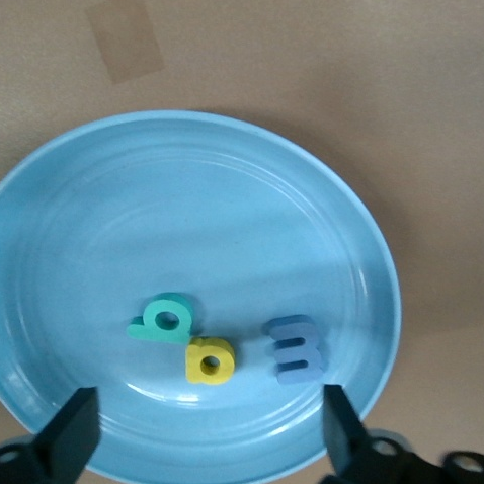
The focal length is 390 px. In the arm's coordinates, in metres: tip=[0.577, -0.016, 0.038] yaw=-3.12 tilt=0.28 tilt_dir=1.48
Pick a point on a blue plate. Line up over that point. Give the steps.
Blue plate: pixel (62, 253)
Spot straight below the gripper: (218, 346)
Gap right in the image: about -0.073 m
Gap up in the image: about 0.049 m
Image right, in the arm's axes = (cos(yaw), sin(yaw)) = (cos(-3.12), sin(-3.12)) = (-1.000, -0.022)
Image up, in the arm's axes = (-sin(yaw), cos(yaw)) = (0.022, -1.000)
Move = gap right * image right + gap up * image up = -0.073 * (-1.000, -0.022) + 0.049 * (0.022, -1.000) = (0.074, -0.047) m
New position = tip + move = (0.577, -0.016) + (0.074, -0.047) = (0.651, -0.063) m
Length of the move = sqrt(0.074^2 + (-0.047)^2) = 0.088 m
Already lined up (within 0.02 m)? 0.088 >= 0.02, so no
